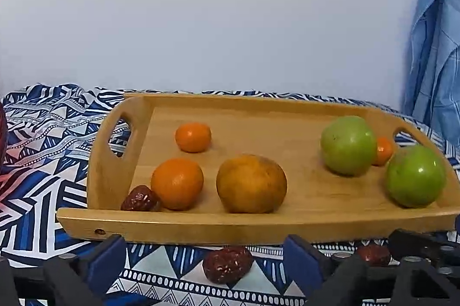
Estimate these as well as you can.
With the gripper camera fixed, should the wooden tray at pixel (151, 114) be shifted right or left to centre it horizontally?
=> right
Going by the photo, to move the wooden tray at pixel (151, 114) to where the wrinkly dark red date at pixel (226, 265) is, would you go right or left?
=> right
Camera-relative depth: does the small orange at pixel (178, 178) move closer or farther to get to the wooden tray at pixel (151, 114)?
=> farther
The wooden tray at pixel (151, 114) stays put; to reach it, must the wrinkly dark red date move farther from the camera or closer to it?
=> farther
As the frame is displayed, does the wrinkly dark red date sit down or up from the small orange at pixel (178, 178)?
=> down
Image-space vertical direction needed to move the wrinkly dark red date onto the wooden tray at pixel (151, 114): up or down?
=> up
